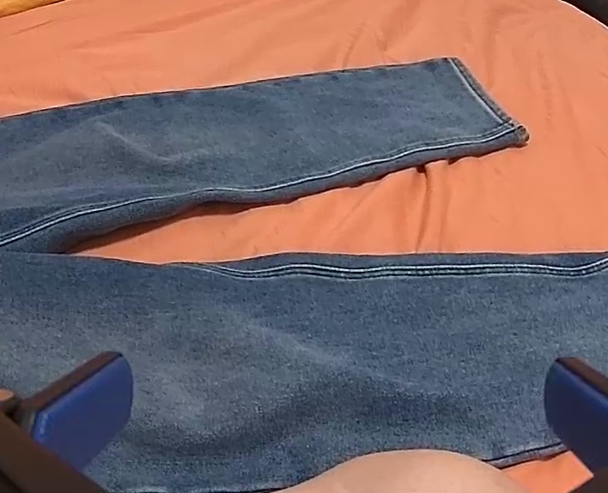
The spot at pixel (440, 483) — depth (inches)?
approx. 10.4 in

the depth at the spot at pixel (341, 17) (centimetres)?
approx. 87.5 cm

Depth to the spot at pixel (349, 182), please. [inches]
approx. 25.2 in

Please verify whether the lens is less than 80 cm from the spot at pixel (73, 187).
yep

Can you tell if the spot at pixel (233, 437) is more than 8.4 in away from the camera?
yep

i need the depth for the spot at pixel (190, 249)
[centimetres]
approx. 57.0 cm

